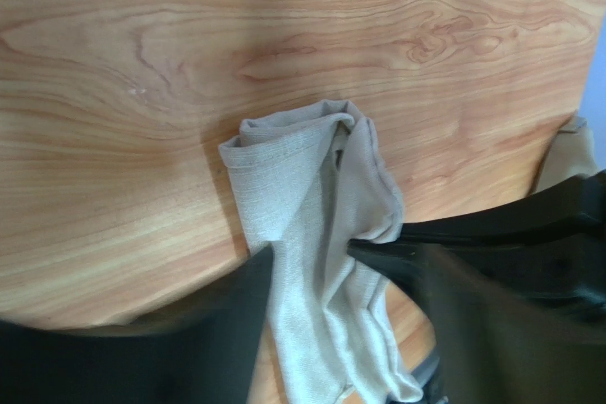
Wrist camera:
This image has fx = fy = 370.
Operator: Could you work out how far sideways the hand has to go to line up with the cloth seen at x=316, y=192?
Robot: 2.0 centimeters to the left
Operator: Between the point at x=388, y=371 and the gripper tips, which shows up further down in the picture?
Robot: the point at x=388, y=371
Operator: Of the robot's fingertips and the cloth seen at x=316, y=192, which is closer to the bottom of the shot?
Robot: the robot's fingertips
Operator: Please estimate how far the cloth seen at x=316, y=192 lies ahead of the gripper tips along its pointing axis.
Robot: about 6.3 centimeters
